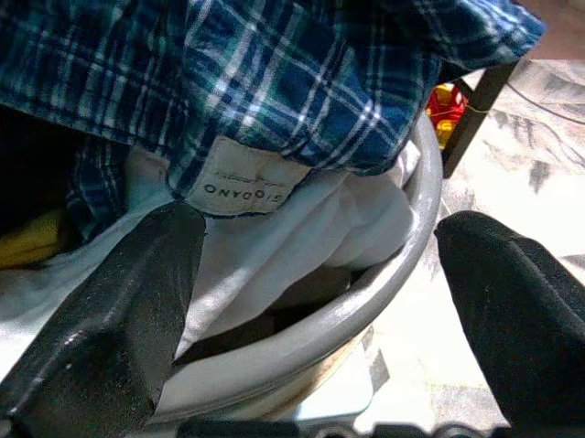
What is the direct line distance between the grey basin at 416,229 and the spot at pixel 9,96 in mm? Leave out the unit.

156

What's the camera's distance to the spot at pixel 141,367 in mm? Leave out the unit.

66

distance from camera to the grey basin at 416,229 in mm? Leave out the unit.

167

